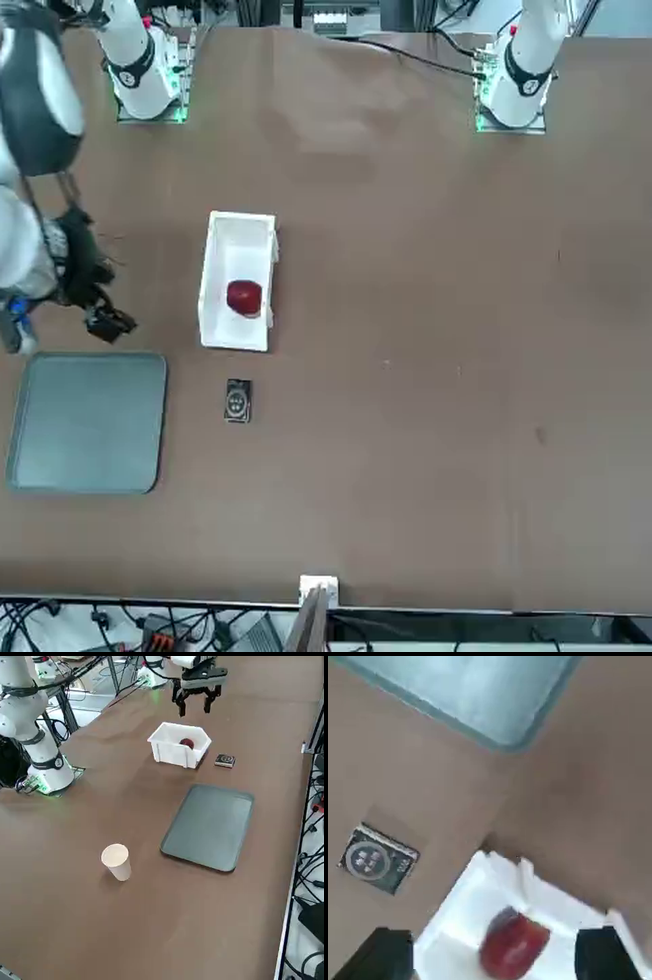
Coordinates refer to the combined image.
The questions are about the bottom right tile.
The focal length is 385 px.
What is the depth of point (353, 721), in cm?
40.4
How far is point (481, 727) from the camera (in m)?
0.413
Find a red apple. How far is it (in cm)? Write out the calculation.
Position in the image: (513, 941)
Endpoints: (485, 934), (534, 962)
Size in pixels = sqrt((534 - 485)^2 + (962 - 934)^2) = 56 px
Actual size ≈ 6.4 cm
Distance = focal length * actual size / size in pixels = 385 * 6.4 / 56 = 44.0 cm
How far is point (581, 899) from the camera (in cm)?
48.0
